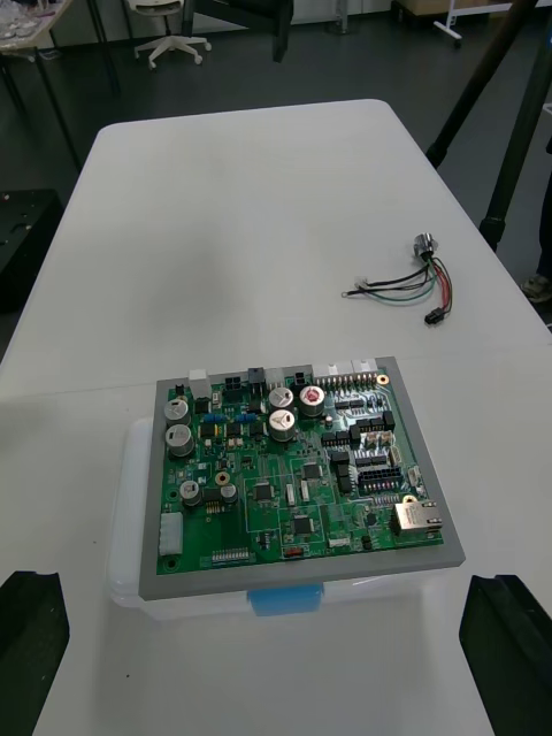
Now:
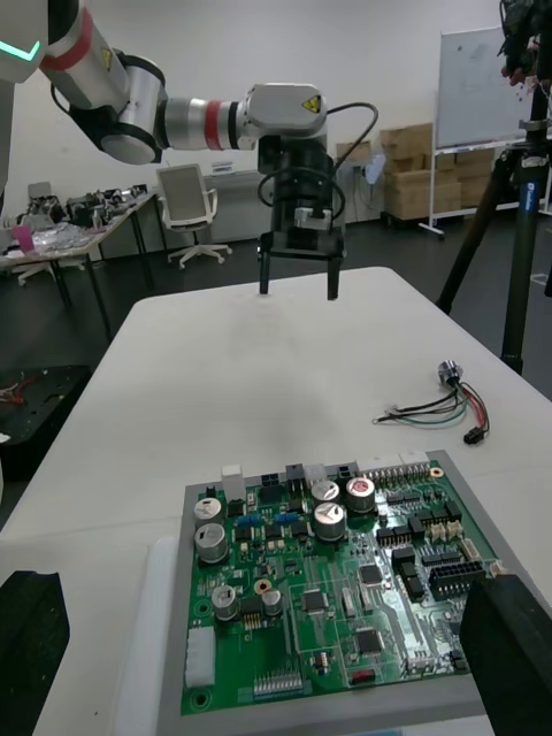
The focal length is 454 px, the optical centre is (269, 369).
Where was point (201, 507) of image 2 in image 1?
[170, 409]
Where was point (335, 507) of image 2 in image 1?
[287, 415]
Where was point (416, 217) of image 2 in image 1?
[433, 13]
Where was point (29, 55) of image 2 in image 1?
out of view
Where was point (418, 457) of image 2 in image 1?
[368, 365]
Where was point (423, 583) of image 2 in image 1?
[352, 482]
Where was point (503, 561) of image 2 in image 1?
[419, 467]
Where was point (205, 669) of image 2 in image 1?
[174, 545]
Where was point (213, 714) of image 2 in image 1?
[181, 575]
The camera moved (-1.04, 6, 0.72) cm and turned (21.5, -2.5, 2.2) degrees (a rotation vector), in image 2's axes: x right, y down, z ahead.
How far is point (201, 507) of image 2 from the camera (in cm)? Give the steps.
In image 1: (170, 409)
Lens distortion: small
Corrected for the turn = (170, 409) rotated by (-21.5, 2.5, -2.2) degrees = (186, 598)
Parallax in y = 598 − 507 = 91 px
Pixels from centre = 598 − 369 = 229 px
Depth = (focal length × move down − pixels from centre × move ahead) / parallax = (454 × 6 − 229 × 0.72) / 91 = (2724 − 164.88) / 91 = 2559.12 / 91 = 28.1 cm
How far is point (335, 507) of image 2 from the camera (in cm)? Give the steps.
In image 1: (287, 415)
Lens distortion: small
Corrected for the turn = (287, 415) rotated by (-21.5, 2.5, -2.2) degrees = (316, 602)
Parallax in y = 602 − 507 = 95 px
Pixels from centre = 602 − 369 = 233 px
Depth = (focal length × move down − pixels from centre × move ahead) / parallax = (454 × 6 − 233 × 0.72) / 95 = (2724 − 167.76) / 95 = 2556.24 / 95 = 26.9 cm
